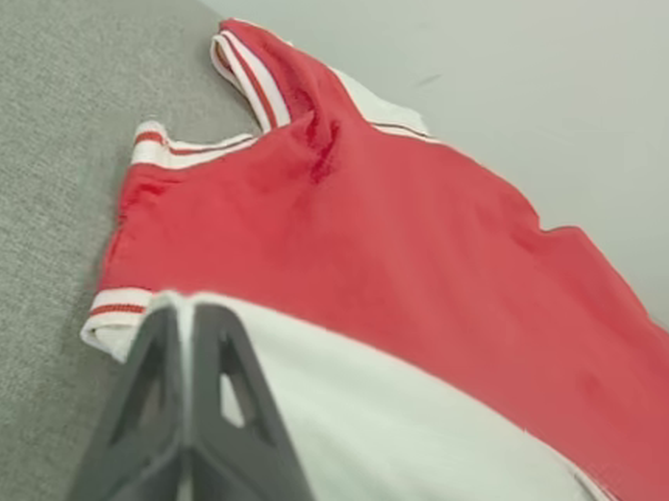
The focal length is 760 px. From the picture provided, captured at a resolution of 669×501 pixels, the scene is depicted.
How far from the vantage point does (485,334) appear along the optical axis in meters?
0.295

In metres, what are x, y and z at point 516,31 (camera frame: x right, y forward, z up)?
(0.142, 0.649, 0.175)

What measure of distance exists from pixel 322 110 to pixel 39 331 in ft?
0.570

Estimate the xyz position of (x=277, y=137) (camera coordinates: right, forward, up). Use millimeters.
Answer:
(-23, 297, 44)

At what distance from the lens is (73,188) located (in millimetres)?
232

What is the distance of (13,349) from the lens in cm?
18.3

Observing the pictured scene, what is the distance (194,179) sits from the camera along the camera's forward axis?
0.257 metres

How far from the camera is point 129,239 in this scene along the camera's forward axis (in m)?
0.225

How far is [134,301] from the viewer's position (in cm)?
20.1

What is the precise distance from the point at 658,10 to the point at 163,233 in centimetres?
54.2

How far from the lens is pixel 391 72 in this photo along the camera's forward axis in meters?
0.660

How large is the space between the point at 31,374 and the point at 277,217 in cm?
11.8

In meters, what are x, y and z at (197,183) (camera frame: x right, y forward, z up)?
(-0.047, 0.257, 0.023)

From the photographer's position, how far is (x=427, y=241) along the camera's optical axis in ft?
1.043

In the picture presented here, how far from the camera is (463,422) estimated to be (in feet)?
0.576

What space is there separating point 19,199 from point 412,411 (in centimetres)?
12.9
